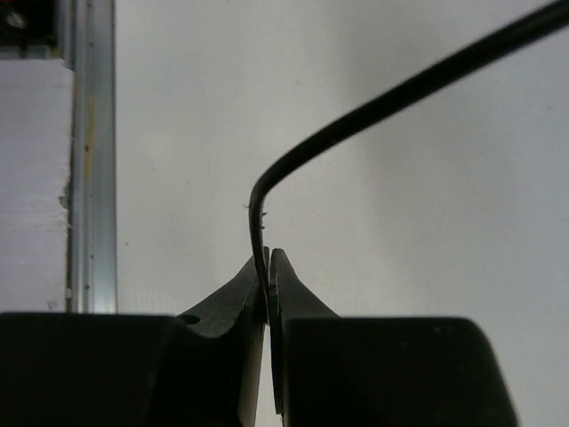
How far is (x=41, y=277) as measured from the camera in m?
0.31

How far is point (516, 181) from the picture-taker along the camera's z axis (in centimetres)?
40.4

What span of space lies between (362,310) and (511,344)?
0.513ft

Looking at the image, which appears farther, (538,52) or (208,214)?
(538,52)

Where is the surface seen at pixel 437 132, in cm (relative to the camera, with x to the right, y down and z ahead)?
(18.2, -10.2, 41.1)

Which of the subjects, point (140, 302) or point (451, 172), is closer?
point (140, 302)

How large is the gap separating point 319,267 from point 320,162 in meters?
0.12

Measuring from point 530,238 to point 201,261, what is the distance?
14.04 inches

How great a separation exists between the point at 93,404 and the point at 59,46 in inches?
18.76

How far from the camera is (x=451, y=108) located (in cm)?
42.5

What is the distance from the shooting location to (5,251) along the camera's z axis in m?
0.31

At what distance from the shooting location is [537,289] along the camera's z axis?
1.198 feet

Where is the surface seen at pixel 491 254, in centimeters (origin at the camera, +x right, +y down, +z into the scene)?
(22.2, 3.9, 37.1)

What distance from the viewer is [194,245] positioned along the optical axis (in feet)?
1.10

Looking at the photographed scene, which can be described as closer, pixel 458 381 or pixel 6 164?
pixel 458 381

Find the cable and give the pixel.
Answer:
[400,98]

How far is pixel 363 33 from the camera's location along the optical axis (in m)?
0.45

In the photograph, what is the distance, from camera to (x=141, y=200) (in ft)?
1.12
